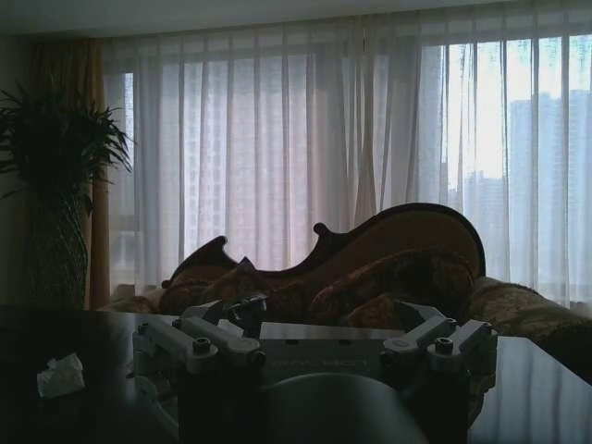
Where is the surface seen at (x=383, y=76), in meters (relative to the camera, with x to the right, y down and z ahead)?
(0.619, -1.007, 2.435)

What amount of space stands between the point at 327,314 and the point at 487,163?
5.092 ft

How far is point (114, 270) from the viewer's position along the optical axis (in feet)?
9.144

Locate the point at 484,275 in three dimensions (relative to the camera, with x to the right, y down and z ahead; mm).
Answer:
(907, 237, 1698)

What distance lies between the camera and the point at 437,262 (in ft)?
5.039

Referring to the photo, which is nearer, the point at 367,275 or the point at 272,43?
the point at 367,275

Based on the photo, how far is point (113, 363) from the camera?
19.50 inches

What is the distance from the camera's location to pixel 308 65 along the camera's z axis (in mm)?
2501

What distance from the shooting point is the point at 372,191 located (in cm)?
241.8

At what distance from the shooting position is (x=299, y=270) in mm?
1913

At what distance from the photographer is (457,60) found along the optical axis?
2356 mm

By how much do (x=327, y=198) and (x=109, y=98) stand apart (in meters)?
1.855

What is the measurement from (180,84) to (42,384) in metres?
2.639

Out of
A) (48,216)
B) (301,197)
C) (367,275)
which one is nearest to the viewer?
(367,275)

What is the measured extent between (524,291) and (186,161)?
223.1 cm

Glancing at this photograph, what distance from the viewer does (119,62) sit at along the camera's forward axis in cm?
275.1

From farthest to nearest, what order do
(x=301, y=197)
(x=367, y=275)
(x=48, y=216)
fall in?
(x=301, y=197), (x=48, y=216), (x=367, y=275)

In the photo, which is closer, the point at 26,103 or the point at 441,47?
the point at 26,103

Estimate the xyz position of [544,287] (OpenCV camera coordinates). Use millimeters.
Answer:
(1580, 389, 2245)

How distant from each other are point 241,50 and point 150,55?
2.360 feet

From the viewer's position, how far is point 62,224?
6.670ft

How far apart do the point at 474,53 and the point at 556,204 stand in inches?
43.32

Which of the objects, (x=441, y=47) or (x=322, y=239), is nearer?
(x=322, y=239)
